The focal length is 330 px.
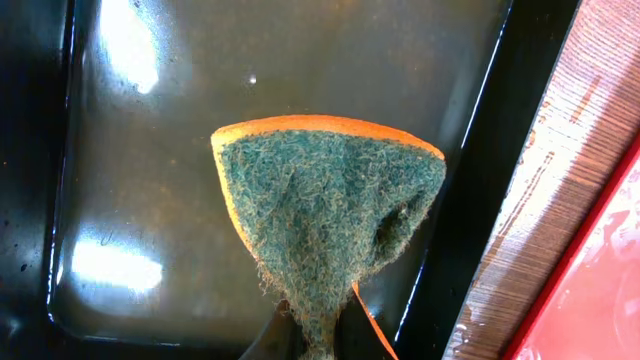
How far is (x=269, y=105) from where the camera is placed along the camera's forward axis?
14.7 centimetres

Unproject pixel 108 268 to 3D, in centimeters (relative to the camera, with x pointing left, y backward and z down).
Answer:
(9.9, -15.0, 4.1)

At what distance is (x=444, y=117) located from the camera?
16.1 centimetres

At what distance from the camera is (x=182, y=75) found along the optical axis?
0.450 ft

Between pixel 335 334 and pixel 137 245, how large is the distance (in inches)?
4.77

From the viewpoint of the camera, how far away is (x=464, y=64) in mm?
156

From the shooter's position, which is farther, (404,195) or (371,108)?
(371,108)

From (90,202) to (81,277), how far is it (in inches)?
1.45

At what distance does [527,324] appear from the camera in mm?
210

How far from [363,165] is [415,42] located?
0.10 meters

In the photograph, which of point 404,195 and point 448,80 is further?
point 448,80

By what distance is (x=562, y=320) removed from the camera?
0.21 metres

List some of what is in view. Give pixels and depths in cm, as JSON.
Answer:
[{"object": "black tray", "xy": [150, 150], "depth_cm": 14.2}]

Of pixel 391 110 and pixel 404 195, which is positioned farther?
pixel 391 110

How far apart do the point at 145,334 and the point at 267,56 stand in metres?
0.15

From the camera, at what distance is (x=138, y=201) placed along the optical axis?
5.75 inches

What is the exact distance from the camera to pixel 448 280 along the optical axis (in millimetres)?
156

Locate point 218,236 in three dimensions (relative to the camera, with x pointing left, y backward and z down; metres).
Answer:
(0.049, -0.157, 0.027)
